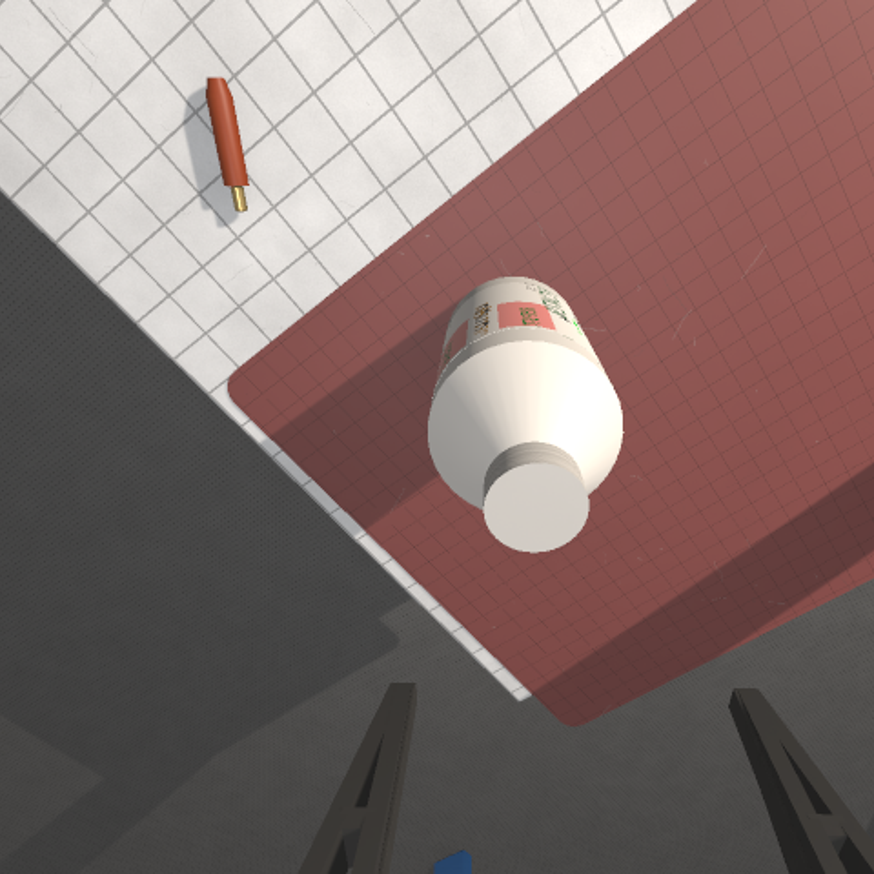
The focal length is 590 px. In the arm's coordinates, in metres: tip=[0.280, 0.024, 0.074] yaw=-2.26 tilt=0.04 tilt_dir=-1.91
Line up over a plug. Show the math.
Plug: pixel (226, 139)
Where the gripper would land: (547, 530)
Gap right in the picture ≈ -0.130 m
Gap up in the picture ≈ 0.101 m
Picture right, in the arm's axes = (cos(yaw), sin(yaw)) = (cos(-2.26), sin(-2.26)) = (-0.636, -0.772)
Picture up, in the arm's axes = (-sin(yaw), cos(yaw)) = (0.772, -0.636)
Move = gap right * picture right + gap up * picture up = -0.130 * (-0.636, -0.772) + 0.101 * (0.772, -0.636) = (0.161, 0.036) m
Goal = tip + move = (0.280, 0.024) + (0.161, 0.036) = (0.441, 0.060) m
Distance to move = sqrt(0.161^2 + 0.036^2) = 0.165 m
Already lined up (within 0.02 m)? 0.165 >= 0.02, so no
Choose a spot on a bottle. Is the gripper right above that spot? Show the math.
Bottle: pixel (523, 414)
Where the gripper would land: (547, 530)
Gap right in the picture ≈ -0.006 m
Gap up in the picture ≈ 0.026 m
Picture right, in the arm's axes = (cos(yaw), sin(yaw)) = (cos(-2.26), sin(-2.26)) = (-0.636, -0.772)
Picture up, in the arm's axes = (-sin(yaw), cos(yaw)) = (0.772, -0.636)
Move = gap right * picture right + gap up * picture up = -0.006 * (-0.636, -0.772) + 0.026 * (0.772, -0.636) = (0.024, -0.012) m
Goal = tip + move = (0.280, 0.024) + (0.024, -0.012) = (0.304, 0.012) m
Distance to move = sqrt(0.024^2 + (-0.012)^2) = 0.027 m
Lined up (within 0.02 m)? 0.027 >= 0.02, so no
